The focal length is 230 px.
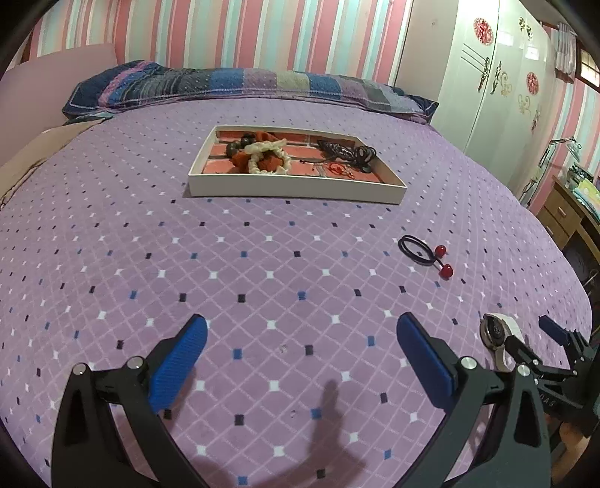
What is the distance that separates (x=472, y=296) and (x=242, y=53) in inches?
71.93

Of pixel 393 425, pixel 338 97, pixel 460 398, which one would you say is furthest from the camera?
pixel 338 97

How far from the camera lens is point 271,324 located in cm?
17.6

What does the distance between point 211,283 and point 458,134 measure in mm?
1735

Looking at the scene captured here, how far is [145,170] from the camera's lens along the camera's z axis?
1.096ft

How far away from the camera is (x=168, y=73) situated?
38.12 inches

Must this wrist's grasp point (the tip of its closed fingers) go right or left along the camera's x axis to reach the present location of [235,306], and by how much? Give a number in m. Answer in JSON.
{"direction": "left", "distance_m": 0.054}

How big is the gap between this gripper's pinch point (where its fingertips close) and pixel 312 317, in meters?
0.061

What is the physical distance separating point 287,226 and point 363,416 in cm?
21.0

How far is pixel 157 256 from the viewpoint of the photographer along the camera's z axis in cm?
20.5

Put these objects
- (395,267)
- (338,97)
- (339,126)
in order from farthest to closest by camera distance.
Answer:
(338,97)
(339,126)
(395,267)

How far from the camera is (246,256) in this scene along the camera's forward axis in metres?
0.224

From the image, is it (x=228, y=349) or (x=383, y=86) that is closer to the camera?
(x=228, y=349)

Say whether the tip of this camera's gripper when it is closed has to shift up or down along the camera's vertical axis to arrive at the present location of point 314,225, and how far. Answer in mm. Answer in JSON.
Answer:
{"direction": "up", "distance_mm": 60}

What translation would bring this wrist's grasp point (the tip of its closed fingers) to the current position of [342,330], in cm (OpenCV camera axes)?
(3.5, 3.4, 4.9)

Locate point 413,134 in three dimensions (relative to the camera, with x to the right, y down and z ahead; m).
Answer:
(0.483, -0.473, 0.816)

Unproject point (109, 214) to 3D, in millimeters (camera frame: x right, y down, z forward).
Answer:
(-265, -45, 237)

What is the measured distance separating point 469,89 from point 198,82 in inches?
64.01

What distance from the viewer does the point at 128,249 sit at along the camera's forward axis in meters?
0.203

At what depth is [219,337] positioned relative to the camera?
0.160m

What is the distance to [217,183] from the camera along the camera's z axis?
28.0 centimetres

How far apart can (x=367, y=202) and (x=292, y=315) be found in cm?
23.2

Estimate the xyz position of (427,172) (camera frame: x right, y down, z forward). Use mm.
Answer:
(321, -187, 500)

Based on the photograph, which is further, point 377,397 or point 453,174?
point 453,174

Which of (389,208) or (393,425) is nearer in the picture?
(393,425)

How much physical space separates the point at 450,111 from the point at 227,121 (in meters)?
1.379

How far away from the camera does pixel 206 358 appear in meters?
0.146
